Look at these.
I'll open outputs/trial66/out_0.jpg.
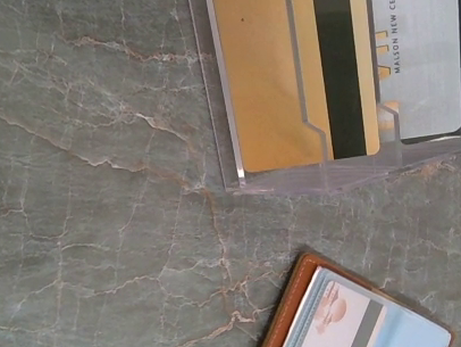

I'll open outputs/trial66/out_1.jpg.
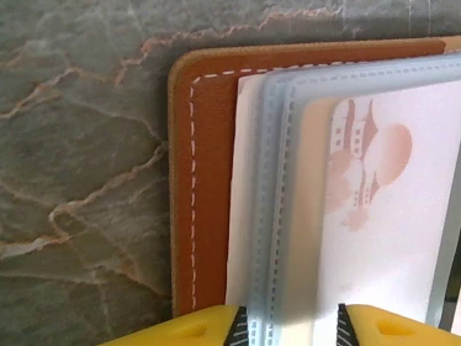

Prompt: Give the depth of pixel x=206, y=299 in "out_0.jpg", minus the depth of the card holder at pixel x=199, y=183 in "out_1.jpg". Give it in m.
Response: 0.121 meters

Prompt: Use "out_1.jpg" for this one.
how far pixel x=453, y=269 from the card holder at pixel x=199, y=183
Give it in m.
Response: 0.077 meters

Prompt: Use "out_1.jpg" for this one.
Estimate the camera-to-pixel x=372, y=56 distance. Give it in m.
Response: 0.085 meters

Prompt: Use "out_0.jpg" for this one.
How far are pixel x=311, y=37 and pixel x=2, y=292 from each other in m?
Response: 0.147 meters

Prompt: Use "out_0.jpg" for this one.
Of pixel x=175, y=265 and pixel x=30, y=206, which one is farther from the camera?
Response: pixel x=175, y=265

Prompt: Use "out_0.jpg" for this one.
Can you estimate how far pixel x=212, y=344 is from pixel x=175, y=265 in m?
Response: 0.045 meters

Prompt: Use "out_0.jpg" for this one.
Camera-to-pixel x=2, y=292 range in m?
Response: 0.152 meters

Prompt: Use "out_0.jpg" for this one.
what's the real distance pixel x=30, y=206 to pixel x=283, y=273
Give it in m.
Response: 0.124 meters

